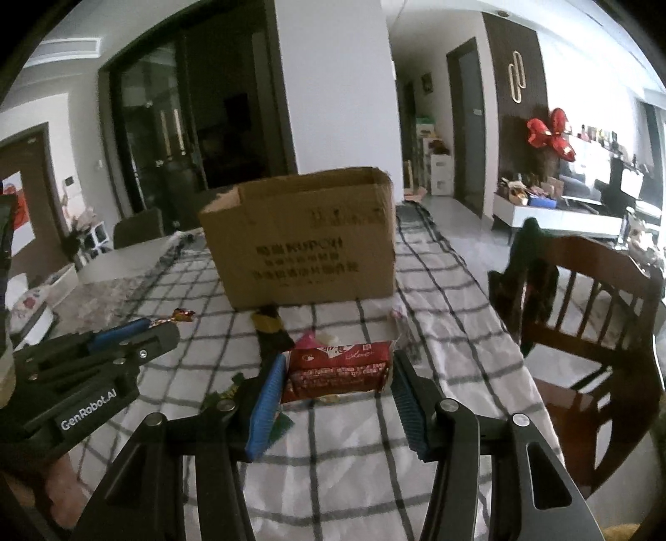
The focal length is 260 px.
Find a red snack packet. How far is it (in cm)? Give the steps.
Position in the image: (339, 371)
Opposite edges: (334, 346), (338, 394)
Span in pixels = √((338 − 334)² + (394 − 346)²) = 48 px
Real span ≈ 2.2 cm
Distance = focal length × real span / span in pixels = 260 × 2.2 / 48 = 11.9 cm
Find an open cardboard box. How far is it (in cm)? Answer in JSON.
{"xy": [300, 246], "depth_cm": 28.8}
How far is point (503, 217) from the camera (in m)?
1.879
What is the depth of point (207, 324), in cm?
32.8
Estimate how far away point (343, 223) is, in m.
0.272
